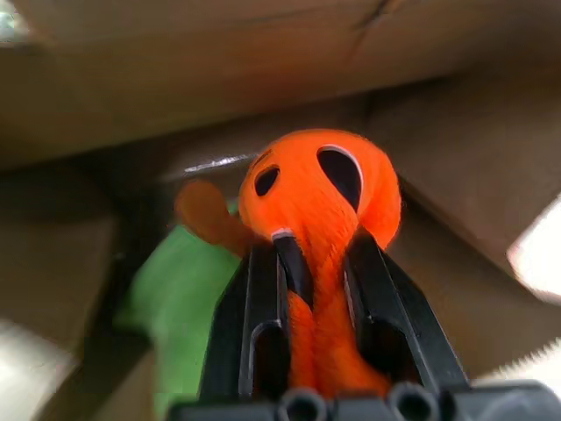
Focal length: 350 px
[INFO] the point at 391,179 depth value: 0.10 metres.
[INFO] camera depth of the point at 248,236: 0.10 metres.
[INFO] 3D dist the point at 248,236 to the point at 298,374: 0.04 metres.
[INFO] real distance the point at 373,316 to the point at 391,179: 0.05 metres.
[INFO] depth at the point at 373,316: 0.06 metres.
